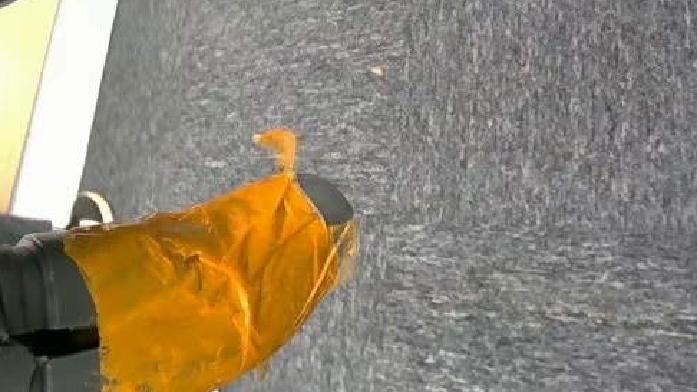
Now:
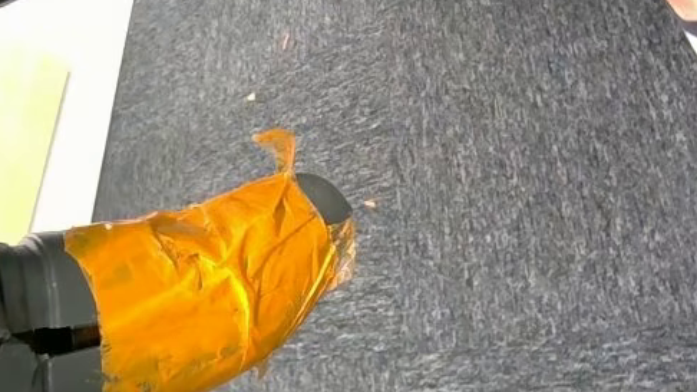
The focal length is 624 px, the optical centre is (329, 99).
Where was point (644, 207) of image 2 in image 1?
[655, 116]
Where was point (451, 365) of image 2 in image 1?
[433, 238]
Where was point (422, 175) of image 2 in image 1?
[433, 50]
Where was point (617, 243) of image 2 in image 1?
[618, 148]
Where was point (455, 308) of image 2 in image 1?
[446, 185]
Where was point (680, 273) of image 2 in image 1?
[675, 187]
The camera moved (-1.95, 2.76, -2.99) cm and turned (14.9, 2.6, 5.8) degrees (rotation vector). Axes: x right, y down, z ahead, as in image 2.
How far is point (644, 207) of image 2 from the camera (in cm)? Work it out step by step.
In image 1: (655, 116)
Lens distortion: small
With the camera's turn undone = (655, 116) rotated by (-14.9, -2.6, -5.8) degrees = (639, 248)
Parallax in y = 248 − 207 = 41 px
Pixels from centre = 248 − 99 = 149 px
Depth = (focal length × move down − pixels from centre × move ahead) ÷ parallax = (624 × 2.76 − 149 × (-2.99)) ÷ 41 = (1722.24 − (-445.51)) ÷ 41 = 2167.75 ÷ 41 = 52.9 cm
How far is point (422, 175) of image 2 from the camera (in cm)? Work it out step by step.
In image 1: (433, 50)
Lens distortion: small
With the camera's turn undone = (433, 50) rotated by (-14.9, -2.6, -5.8) degrees = (408, 204)
Parallax in y = 204 − 175 = 29 px
Pixels from centre = 204 − 99 = 105 px
Depth = (focal length × move down − pixels from centre × move ahead) ÷ parallax = (624 × 2.76 − 105 × (-2.99)) ÷ 29 = (1722.24 − (-313.95)) ÷ 29 = 2036.19 ÷ 29 = 70.2 cm
